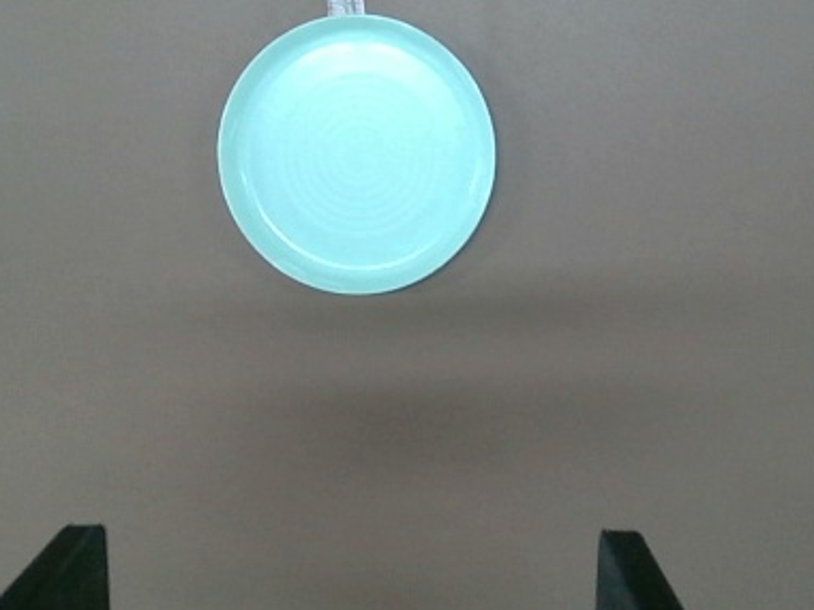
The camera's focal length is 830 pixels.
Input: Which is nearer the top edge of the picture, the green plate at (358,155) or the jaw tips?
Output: the green plate at (358,155)
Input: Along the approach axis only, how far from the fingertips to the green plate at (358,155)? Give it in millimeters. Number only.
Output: 408
